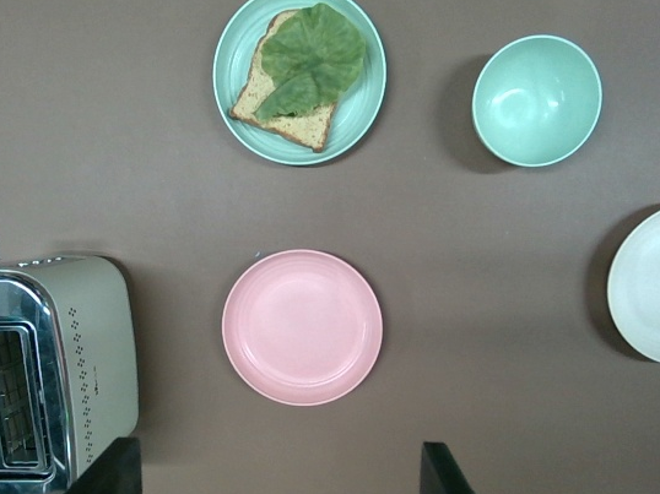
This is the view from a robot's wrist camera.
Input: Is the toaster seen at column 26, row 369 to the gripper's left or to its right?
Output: left
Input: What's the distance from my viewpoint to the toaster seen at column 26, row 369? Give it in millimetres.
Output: 458
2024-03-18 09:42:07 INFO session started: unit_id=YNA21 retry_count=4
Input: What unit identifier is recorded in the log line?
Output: The recorded unit identifier is YNA21.
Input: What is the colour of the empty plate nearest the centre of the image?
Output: The plate is pink.
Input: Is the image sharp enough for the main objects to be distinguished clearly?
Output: Yes, the main objects are in reasonably clear focus.
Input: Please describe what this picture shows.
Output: The picture shows a brownish-grey surface viewed from above, holding a toaster, several pieces of round tableware, and a slice of bread topped with a green leaf, with two dark gripper fingers visible at the bottom edge.
